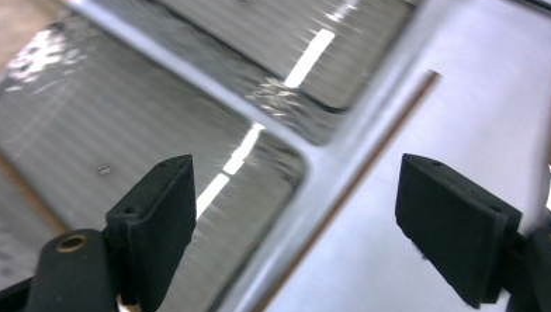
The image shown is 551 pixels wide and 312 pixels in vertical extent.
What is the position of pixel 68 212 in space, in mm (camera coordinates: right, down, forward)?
(-154, 42, 223)

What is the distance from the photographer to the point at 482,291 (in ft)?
0.229

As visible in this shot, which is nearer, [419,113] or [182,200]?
[182,200]

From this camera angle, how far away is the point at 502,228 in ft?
0.211

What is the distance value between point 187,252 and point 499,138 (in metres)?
0.245

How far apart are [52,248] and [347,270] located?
0.188m

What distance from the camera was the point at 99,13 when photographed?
0.262m

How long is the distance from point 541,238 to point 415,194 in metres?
0.033

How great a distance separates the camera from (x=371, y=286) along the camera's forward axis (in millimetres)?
209

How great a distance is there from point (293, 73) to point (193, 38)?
0.090m

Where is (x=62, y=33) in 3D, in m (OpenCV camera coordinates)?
(-0.184, -0.106, 0.258)

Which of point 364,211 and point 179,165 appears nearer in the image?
point 179,165

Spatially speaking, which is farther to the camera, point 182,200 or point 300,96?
point 300,96

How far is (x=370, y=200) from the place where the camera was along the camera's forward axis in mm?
222

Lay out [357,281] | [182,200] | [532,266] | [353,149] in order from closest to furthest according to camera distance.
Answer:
[532,266], [182,200], [357,281], [353,149]

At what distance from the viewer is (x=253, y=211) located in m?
0.221

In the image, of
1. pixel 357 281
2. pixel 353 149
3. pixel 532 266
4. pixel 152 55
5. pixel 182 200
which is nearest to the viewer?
pixel 532 266

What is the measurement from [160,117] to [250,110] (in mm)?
71

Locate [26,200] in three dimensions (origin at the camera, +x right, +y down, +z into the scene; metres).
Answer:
(-0.188, 0.033, 0.227)

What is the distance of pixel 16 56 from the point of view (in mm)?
252

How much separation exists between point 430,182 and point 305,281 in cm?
15.1

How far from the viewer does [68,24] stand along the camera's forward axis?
0.259 m

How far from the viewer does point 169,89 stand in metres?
0.244
